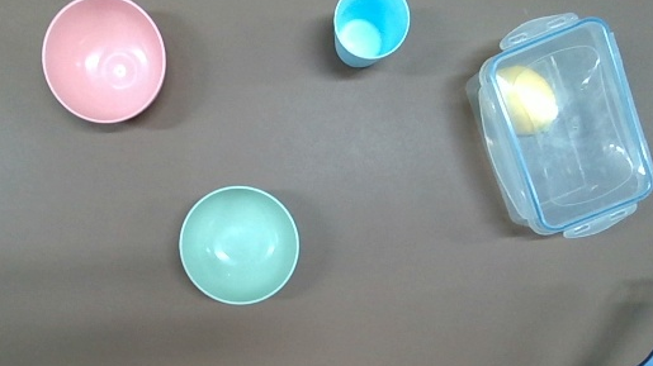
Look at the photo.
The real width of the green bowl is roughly 141 mm.
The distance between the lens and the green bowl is 604 mm.
